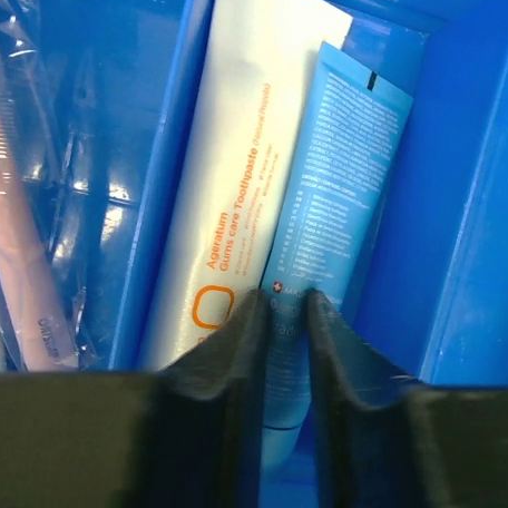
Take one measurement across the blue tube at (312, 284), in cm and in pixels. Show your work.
Actual span ≈ 14.2 cm
Edges: (264, 471), (368, 69)
Span in the image = √((368 − 264)² + (471 − 69)²) = 415 px
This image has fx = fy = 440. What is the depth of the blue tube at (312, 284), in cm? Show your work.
Depth = focal length × actual span ÷ span in the image = 440 × 14.2 ÷ 415 = 15.1 cm
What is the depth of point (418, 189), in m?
0.148
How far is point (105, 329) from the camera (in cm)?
15.3
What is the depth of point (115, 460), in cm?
3.0
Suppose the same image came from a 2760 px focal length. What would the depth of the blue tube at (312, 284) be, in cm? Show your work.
Depth = focal length × actual span ÷ span in the image = 2760 × 14.2 ÷ 415 = 94.4 cm
